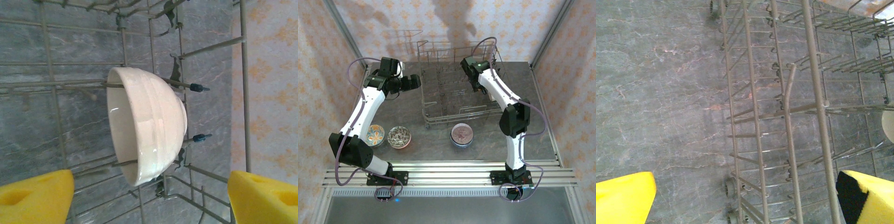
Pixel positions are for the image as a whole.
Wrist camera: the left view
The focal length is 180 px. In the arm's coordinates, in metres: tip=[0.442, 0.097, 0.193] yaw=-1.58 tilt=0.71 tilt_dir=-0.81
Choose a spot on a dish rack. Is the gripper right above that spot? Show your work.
Dish rack: pixel (55, 97)
Where the gripper would land: (82, 138)
Gap right in the image ≈ -0.033 m
Gap up in the image ≈ 0.054 m
Image right, in the arm's axes = (cos(yaw), sin(yaw)) = (cos(-1.58), sin(-1.58)) = (-0.009, -1.000)
Image up, in the arm's axes = (-sin(yaw), cos(yaw)) = (1.000, -0.009)
Move = gap right · image right + gap up · image up = -0.033 · (-0.009, -1.000) + 0.054 · (1.000, -0.009) = (0.054, 0.033) m
Goal = tip + move = (0.442, 0.097) + (0.054, 0.033) = (0.496, 0.130) m
Length of the move = √(0.054² + 0.033²) = 0.063 m
Lined up (within 0.02 m)? 0.063 ≥ 0.02, so no
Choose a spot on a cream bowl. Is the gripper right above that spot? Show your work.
Cream bowl: pixel (149, 125)
Where the gripper would land: (82, 138)
Gap right in the image ≈ 0.021 m
Gap up in the image ≈ 0.024 m
Image right, in the arm's axes = (cos(yaw), sin(yaw)) = (cos(-1.58), sin(-1.58)) = (-0.009, -1.000)
Image up, in the arm's axes = (-sin(yaw), cos(yaw)) = (1.000, -0.009)
Move = gap right · image right + gap up · image up = 0.021 · (-0.009, -1.000) + 0.024 · (1.000, -0.009) = (0.024, -0.021) m
Goal = tip + move = (0.442, 0.097) + (0.024, -0.021) = (0.466, 0.076) m
Length of the move = √(0.024² + (-0.021)²) = 0.032 m
Lined up (within 0.02 m)? 0.032 ≥ 0.02, so no
